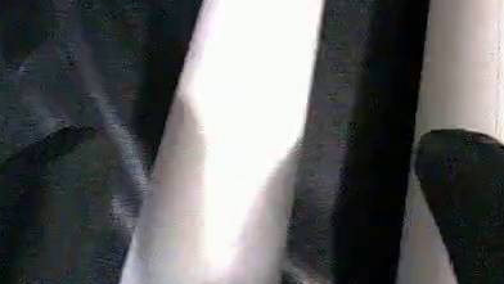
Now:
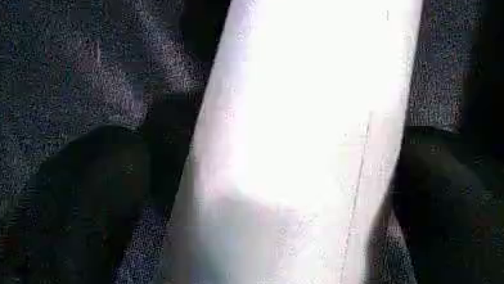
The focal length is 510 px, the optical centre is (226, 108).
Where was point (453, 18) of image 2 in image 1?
[343, 100]
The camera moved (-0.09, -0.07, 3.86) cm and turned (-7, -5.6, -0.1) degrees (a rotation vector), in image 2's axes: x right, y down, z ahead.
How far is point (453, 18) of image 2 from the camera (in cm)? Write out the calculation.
Match in image 1: (343, 100)
Lens distortion: small
Corrected for the turn = (343, 100) rotated by (7, 5.6, 0.1) degrees = (398, 36)
Shift in x = 398 − 453 = -55 px
Pixels from centre = 398 − 226 = 172 px
Depth = (focal length × move right − pixels from centre × move ahead) ÷ shift = (510 × (-0.09) − 172 × 3.86) ÷ (-55) = (-45.9 − 663.92) ÷ (-55) = -709.82 ÷ (-55) = 12.9 cm
